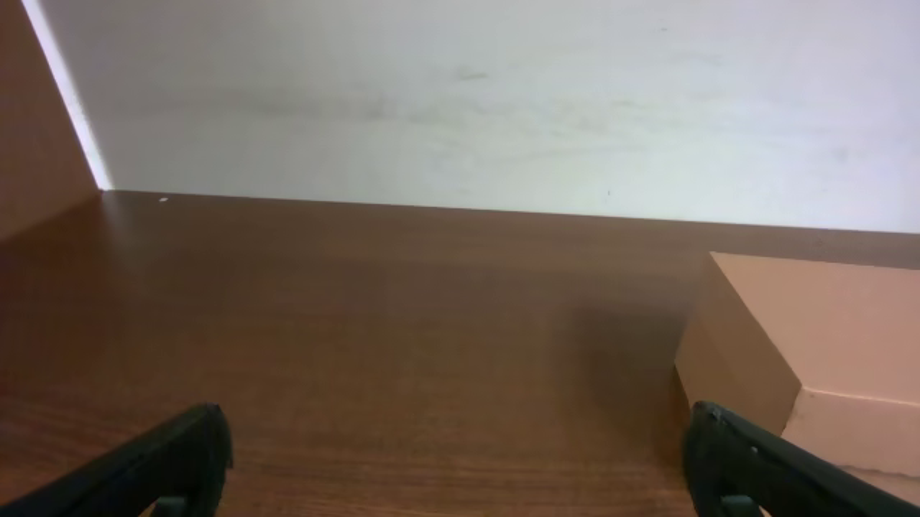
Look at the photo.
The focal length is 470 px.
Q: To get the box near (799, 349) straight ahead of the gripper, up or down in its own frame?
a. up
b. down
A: b
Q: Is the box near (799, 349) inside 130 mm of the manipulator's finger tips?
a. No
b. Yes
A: a
